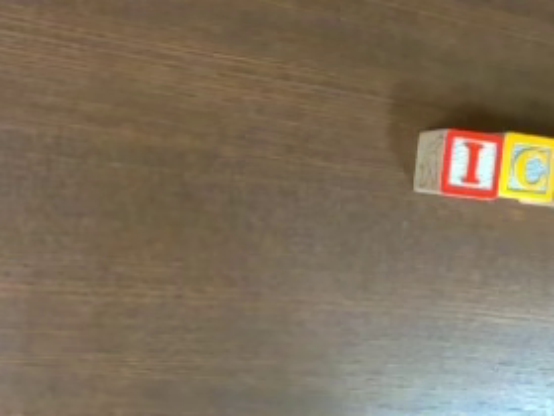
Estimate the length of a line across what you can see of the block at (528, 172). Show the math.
Actual span ≈ 3.1 cm
Endpoints: (526, 200), (532, 135)
Span in pixels = √((532 − 526)² + (200 − 135)²) = 65 px
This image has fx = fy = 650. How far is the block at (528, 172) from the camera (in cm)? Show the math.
Depth = focal length × actual span ÷ span in pixels = 650 × 3.1 ÷ 65 = 31.0 cm
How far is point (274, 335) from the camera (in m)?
0.306
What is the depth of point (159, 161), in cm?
28.3
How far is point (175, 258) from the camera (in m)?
0.289
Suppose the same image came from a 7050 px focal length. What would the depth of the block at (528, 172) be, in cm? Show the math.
Depth = focal length × actual span ÷ span in pixels = 7050 × 3.1 ÷ 65 = 336.2 cm
